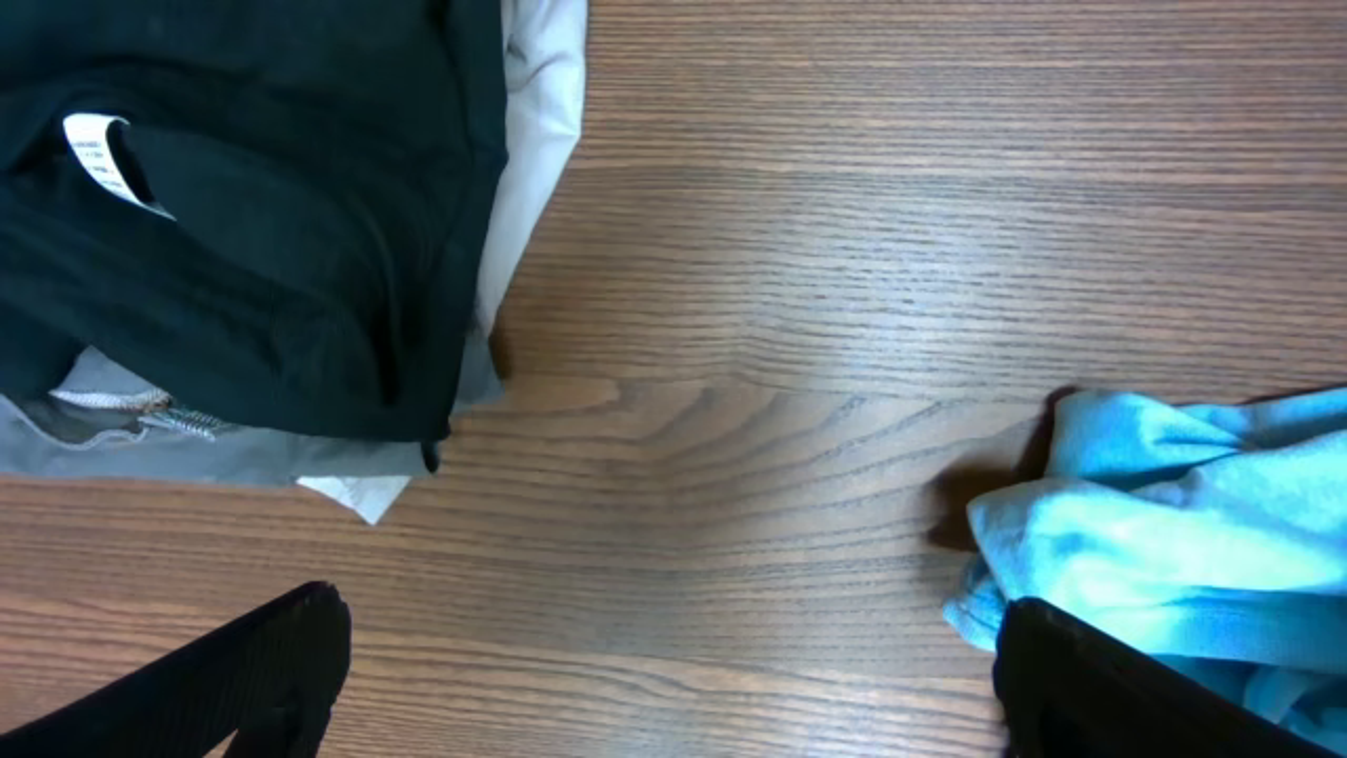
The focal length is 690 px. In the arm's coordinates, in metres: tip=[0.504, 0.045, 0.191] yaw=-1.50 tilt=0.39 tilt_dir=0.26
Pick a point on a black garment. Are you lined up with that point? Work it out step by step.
Black garment: pixel (310, 108)
Spot straight below the gripper: (709, 427)
Error right in the image: about -0.111 m
Error up in the image: about 0.102 m
Image right, in the arm's axes = (cos(yaw), sin(yaw)) = (cos(-1.50), sin(-1.50)) = (0.071, -0.997)
Image up, in the arm's axes = (-sin(yaw), cos(yaw)) = (0.997, 0.071)
Move = error right * image right + error up * image up = -0.111 * (0.071, -0.997) + 0.102 * (0.997, 0.071) = (0.094, 0.118) m
Target = tip + move = (0.504, 0.045) + (0.094, 0.118) = (0.598, 0.163) m
Length of the move = sqrt(0.094^2 + 0.118^2) = 0.151 m
Lined up (within 0.02 m)? 0.151 >= 0.02, so no
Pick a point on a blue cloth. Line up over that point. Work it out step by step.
Blue cloth: pixel (1175, 529)
Spot straight below the gripper: (709, 427)
Error right in the image: about 0.163 m
Error up in the image: about -0.026 m
Image right, in the arm's axes = (cos(yaw), sin(yaw)) = (cos(-1.50), sin(-1.50)) = (0.071, -0.997)
Image up, in the arm's axes = (-sin(yaw), cos(yaw)) = (0.997, 0.071)
Move = error right * image right + error up * image up = 0.163 * (0.071, -0.997) + (-0.026) * (0.997, 0.071) = (-0.014, -0.164) m
Target = tip + move = (0.504, 0.045) + (-0.014, -0.164) = (0.490, -0.119) m
Length of the move = sqrt((-0.014)^2 + (-0.164)^2) = 0.165 m
Lined up already (within 0.02 m)? 0.165 >= 0.02, so no
